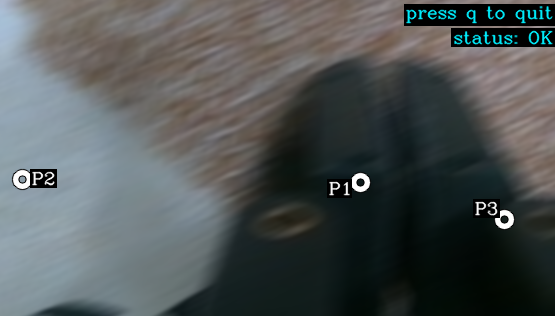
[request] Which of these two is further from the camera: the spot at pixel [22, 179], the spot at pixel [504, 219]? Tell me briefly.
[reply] The spot at pixel [22, 179] is the more distant one.
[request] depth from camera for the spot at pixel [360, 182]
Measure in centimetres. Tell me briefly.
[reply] Maybe 8 cm.
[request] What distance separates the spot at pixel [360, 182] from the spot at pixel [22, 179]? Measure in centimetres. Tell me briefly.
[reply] roughly 5 cm
